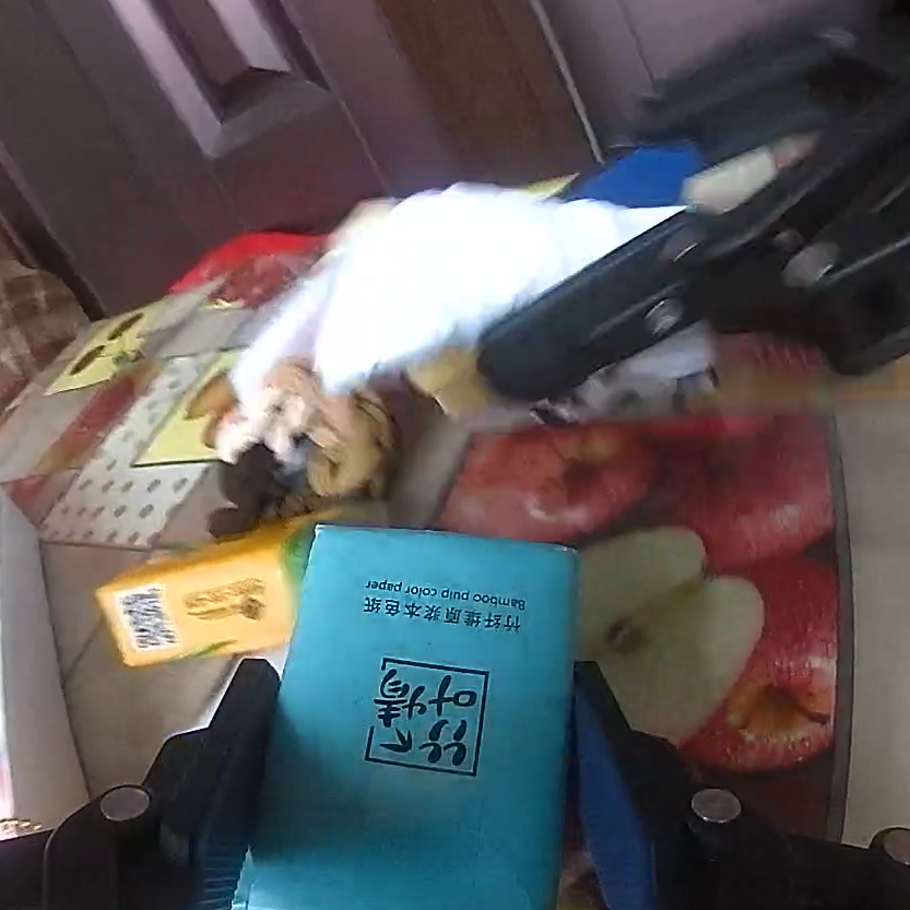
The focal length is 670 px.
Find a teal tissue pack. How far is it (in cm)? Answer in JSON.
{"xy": [409, 822], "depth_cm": 9.1}
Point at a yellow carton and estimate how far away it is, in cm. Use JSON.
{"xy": [220, 599], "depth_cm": 15.4}
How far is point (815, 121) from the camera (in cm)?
11.7
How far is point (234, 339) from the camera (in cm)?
39.5
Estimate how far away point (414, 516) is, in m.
0.211
